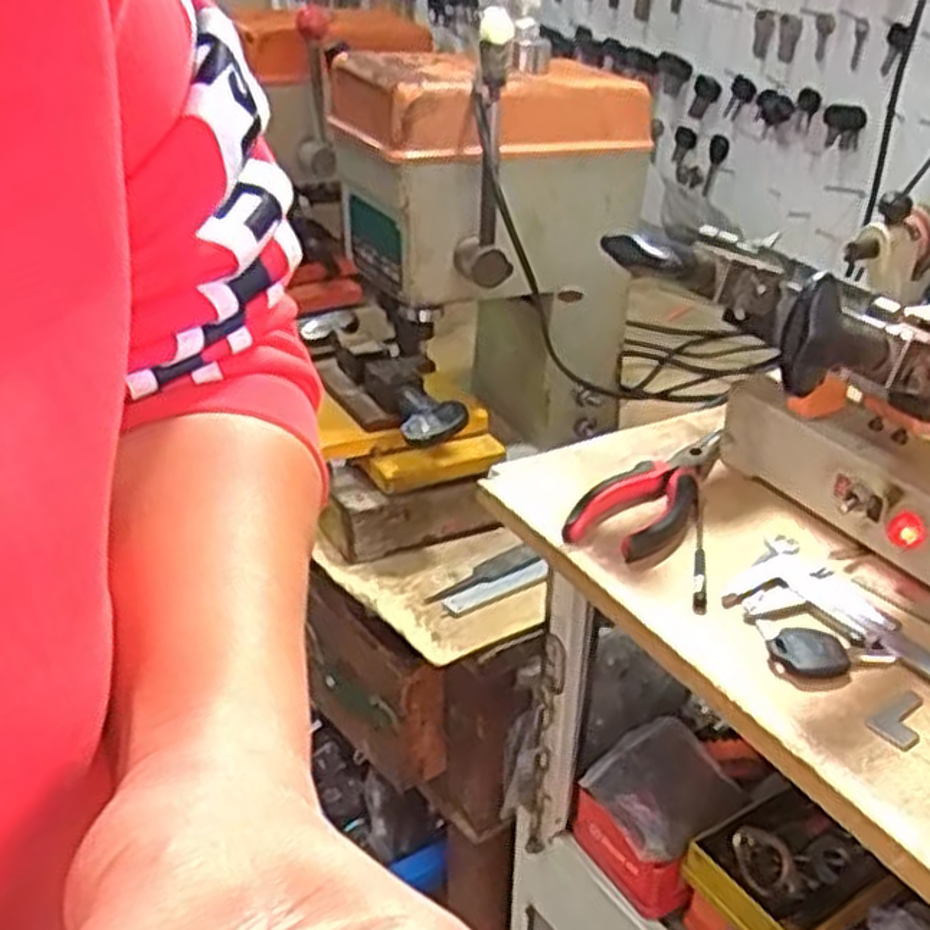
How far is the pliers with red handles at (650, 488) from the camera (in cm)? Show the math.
Edges: (562, 530), (719, 456)
Actual size ~ 10.0 cm
Size in pixels = sqrt((719 - 562)**2 + (530 - 456)**2) = 174 px
Focal length ~ 1020 px
Depth = focal length * actual size / size in pixels = 1020 * 10.0 / 174 = 58.6 cm
